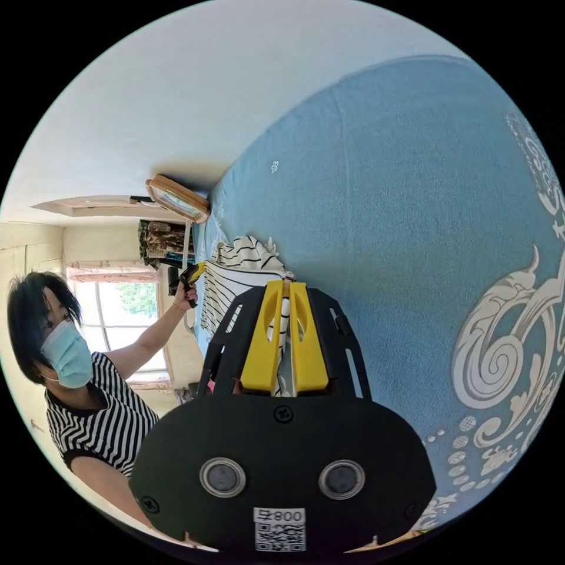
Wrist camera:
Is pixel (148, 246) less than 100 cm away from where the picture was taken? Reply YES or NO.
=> NO
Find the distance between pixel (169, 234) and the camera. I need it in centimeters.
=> It's roughly 212 cm from the lens.
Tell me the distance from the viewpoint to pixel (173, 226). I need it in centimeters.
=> Roughly 220 cm.
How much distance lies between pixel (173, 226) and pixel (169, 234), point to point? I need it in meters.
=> Straight line: 0.18 m.
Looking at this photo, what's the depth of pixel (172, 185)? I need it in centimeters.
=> 64 cm.
